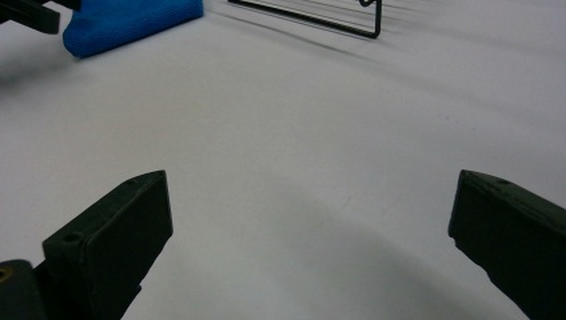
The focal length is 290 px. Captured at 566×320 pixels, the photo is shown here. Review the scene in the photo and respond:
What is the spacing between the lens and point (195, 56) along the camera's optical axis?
27.7cm

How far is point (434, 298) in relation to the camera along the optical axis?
119 mm

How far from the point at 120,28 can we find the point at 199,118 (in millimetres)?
184

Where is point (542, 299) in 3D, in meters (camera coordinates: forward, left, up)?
(0.065, -0.058, -0.031)

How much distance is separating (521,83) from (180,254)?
22.4 centimetres

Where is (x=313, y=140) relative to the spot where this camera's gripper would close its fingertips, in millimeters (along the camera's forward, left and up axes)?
(71, -10, 19)

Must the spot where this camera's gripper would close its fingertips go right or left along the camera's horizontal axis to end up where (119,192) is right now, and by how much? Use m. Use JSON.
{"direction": "left", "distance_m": 0.051}

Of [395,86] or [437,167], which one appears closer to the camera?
[437,167]

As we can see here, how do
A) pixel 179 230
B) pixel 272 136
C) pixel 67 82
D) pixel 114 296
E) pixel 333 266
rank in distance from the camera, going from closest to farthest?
pixel 114 296 < pixel 333 266 < pixel 179 230 < pixel 272 136 < pixel 67 82

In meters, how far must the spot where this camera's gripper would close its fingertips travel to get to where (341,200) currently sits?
0.05

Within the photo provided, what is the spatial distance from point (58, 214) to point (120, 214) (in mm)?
168

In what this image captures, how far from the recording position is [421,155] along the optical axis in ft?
0.53

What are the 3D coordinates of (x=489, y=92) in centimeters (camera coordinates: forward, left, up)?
(17.8, -12.8, 4.1)

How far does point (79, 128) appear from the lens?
0.24 m

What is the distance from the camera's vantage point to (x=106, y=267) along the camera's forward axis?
61mm

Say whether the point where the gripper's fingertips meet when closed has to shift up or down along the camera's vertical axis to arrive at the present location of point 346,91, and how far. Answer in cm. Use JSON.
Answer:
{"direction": "up", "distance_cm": 5.5}

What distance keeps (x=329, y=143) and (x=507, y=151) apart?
0.310 feet

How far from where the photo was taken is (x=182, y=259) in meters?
0.15

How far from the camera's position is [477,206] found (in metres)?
0.08

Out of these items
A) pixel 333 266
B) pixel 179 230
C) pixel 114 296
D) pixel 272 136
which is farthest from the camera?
pixel 272 136

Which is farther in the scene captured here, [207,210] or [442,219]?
[207,210]

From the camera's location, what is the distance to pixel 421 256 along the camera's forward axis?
0.424 feet

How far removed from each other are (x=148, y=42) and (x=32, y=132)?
144mm

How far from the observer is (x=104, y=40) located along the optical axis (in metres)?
0.32

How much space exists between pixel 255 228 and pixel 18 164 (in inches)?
8.53

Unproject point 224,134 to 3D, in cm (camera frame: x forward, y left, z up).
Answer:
(20.4, 4.0, 1.8)
